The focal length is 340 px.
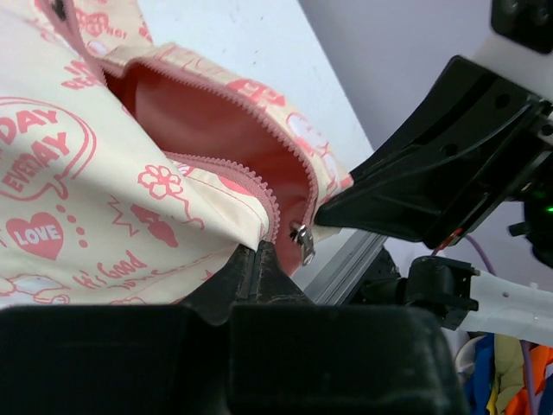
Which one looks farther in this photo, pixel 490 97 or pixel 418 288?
pixel 418 288

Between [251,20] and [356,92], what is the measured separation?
0.858ft

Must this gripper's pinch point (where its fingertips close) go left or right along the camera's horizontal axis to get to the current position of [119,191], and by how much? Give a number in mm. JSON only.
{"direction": "left", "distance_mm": 50}

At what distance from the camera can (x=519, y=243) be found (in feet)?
2.057

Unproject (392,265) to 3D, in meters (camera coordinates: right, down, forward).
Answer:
(0.215, 0.096, 0.592)

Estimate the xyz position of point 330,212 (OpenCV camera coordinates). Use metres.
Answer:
(0.033, 0.001, 0.188)

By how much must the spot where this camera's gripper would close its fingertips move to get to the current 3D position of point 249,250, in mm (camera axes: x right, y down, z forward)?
(-3, -2, -21)

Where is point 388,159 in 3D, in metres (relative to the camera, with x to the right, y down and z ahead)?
(0.067, -0.029, 0.192)

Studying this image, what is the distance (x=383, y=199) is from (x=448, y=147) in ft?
0.143

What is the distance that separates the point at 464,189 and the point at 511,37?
0.085m

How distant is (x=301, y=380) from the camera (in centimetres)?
3.0

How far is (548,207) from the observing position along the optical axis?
0.820 ft

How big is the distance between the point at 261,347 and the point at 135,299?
14.8 cm

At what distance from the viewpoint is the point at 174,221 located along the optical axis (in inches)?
5.21

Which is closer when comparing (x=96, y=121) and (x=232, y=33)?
(x=96, y=121)

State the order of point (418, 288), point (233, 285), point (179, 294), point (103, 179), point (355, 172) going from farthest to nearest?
point (418, 288), point (355, 172), point (179, 294), point (103, 179), point (233, 285)

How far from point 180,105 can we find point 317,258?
1.103ft

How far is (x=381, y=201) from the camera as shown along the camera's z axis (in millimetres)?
198

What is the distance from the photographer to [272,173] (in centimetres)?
17.3

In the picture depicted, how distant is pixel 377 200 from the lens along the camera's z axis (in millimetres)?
196

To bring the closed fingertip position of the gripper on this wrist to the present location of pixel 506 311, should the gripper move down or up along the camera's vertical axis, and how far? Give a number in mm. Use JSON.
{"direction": "down", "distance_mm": 97}

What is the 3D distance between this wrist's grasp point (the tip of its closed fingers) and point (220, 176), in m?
0.035

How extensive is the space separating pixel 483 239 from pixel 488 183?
1.822ft

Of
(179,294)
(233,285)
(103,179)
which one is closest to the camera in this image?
(233,285)

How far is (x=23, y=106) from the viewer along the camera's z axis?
0.115 meters

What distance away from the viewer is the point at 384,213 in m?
0.208

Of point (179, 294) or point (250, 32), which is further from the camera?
point (250, 32)
